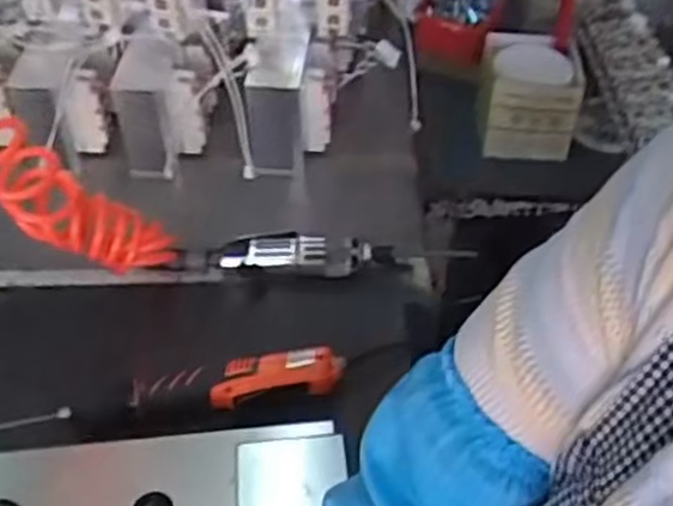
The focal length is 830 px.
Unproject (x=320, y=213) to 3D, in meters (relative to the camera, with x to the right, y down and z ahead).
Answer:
(-0.022, -0.053, 1.116)

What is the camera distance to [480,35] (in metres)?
1.210

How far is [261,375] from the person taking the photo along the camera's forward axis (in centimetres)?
75.7

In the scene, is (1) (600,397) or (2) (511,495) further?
(2) (511,495)

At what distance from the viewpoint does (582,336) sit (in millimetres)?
311

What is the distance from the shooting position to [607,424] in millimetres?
302

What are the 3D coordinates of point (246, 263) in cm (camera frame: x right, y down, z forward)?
(-9.5, 1.1, 88.4)

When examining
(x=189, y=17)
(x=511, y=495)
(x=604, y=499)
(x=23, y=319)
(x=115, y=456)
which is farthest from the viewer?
(x=189, y=17)

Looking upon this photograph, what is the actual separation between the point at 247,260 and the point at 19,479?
0.320 meters

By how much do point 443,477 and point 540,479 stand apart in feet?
0.136

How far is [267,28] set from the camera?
1029mm

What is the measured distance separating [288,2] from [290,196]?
0.793 feet

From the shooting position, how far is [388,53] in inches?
42.40

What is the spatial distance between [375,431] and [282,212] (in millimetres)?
728

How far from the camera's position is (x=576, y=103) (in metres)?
1.057

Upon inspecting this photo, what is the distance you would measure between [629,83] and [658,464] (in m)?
0.939

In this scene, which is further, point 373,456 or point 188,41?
point 188,41

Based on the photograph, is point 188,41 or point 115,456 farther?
point 188,41

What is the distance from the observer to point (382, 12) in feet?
3.655

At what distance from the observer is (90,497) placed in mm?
658

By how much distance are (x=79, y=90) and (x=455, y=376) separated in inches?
31.83

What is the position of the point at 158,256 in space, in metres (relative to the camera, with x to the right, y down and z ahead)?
(-0.177, 0.004, 0.838)

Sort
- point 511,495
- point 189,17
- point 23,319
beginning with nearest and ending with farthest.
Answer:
point 511,495, point 23,319, point 189,17
